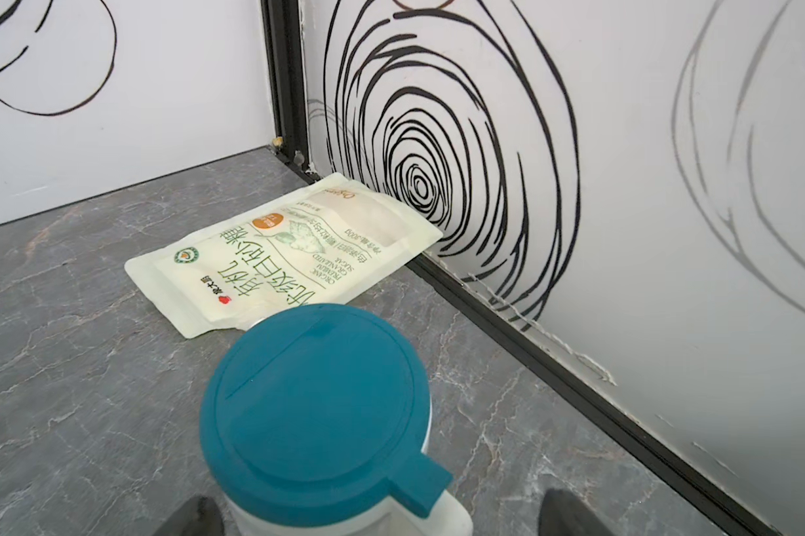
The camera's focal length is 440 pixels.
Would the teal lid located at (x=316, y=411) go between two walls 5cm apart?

No

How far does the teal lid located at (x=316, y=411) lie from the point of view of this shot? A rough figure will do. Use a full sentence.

Looking through the camera, the teal lid located at (x=316, y=411) is about 16cm away.

